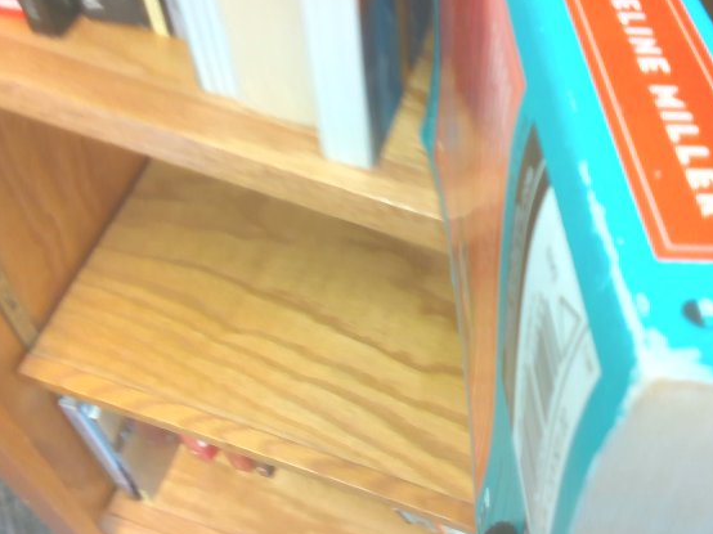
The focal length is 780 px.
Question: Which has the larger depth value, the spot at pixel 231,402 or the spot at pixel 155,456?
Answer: spot at pixel 155,456

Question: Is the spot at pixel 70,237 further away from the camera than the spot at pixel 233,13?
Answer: Yes

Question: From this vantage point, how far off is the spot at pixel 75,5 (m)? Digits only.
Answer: 0.299

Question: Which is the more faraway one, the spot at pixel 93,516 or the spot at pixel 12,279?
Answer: spot at pixel 93,516

